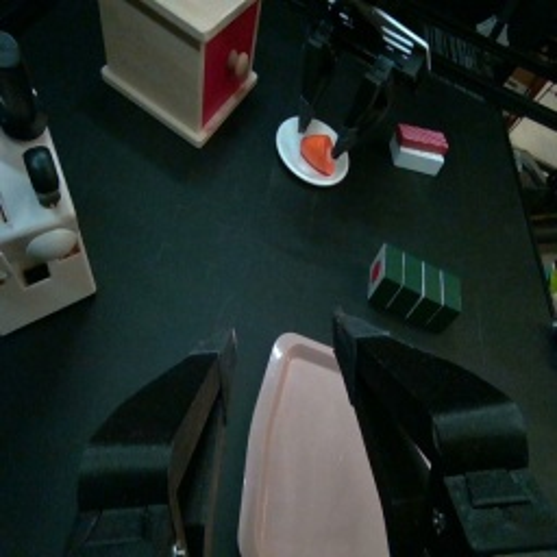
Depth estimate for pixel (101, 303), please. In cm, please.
Depth: 30.6 centimeters.
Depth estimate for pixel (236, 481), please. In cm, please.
Depth: 27.2 centimeters.
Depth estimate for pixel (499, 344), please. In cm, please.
Depth: 39.1 centimeters.
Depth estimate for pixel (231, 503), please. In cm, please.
Depth: 26.5 centimeters.
